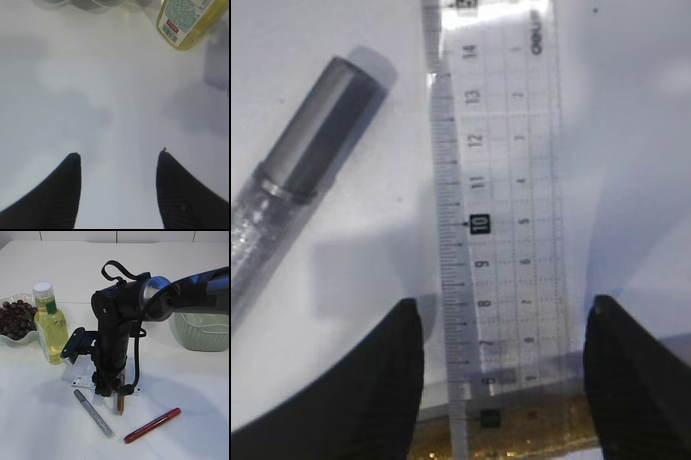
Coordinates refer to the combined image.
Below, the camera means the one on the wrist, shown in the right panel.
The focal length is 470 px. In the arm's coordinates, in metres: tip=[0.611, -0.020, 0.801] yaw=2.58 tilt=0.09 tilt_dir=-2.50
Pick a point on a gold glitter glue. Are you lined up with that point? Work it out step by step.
Gold glitter glue: at (582, 421)
Going straight down, the gripper lands at: (501, 301)
Error right in the image ≈ 0.021 m
Error up in the image ≈ -0.029 m
Image right, in the arm's axes = (cos(yaw), sin(yaw)) = (cos(2.58), sin(2.58)) = (-0.846, 0.533)
Image up, in the arm's axes = (-sin(yaw), cos(yaw)) = (-0.533, -0.846)
Move = error right · image right + error up · image up = 0.021 · (-0.846, 0.533) + (-0.029) · (-0.533, -0.846) = (-0.002, 0.036) m
Goal = tip + move = (0.611, -0.020) + (-0.002, 0.036) = (0.609, 0.016) m
Length of the move = √((-0.002)² + 0.036²) = 0.036 m
Lined up (within 0.02 m)? 0.036 ≥ 0.02, so no
